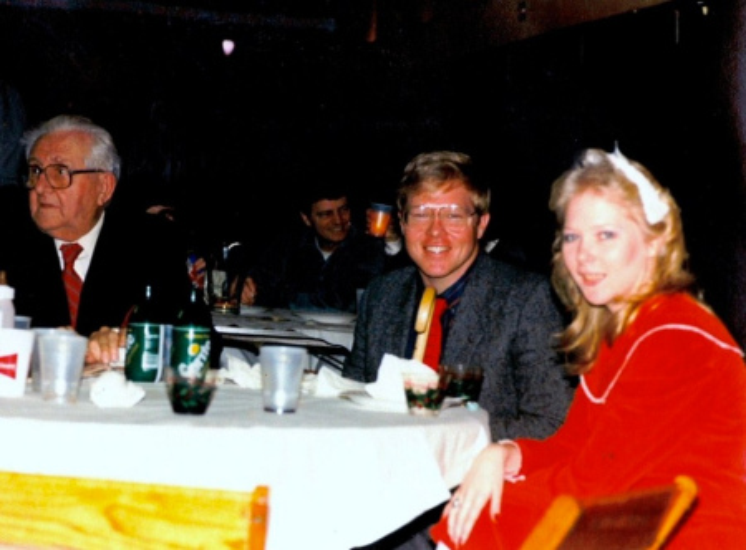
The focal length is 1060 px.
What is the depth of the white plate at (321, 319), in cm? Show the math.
Edges: (296, 315), (355, 317)
True size ≈ 28.9 cm
Apparent size = √((355 − 296)² + (317 − 315)²) = 59 px
Distance from the camera = focal length × true size ÷ apparent size = 1060 × 28.9 ÷ 59 = 519.2 cm
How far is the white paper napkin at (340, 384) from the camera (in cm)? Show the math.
Edges: (314, 383), (364, 383)
True size ≈ 11.0 cm
Apparent size = 364 − 314 = 50 px
Distance from the camera = focal length × true size ÷ apparent size = 1060 × 11.0 ÷ 50 = 233.2 cm
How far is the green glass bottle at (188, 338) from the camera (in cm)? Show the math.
Edges: (194, 287), (188, 378)
True size ≈ 17.7 cm
Apparent size = √((194 − 188)² + (378 − 287)²) = 91 px
Distance from the camera = focal length × true size ÷ apparent size = 1060 × 17.7 ÷ 91 = 206.2 cm
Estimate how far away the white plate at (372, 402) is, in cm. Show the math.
Edges: (338, 396), (407, 409)
True size ≈ 14.0 cm
Apparent size = √((407 − 338)² + (409 − 396)²) = 70 px
Distance from the camera = focal length × true size ÷ apparent size = 1060 × 14.0 ÷ 70 = 212.0 cm
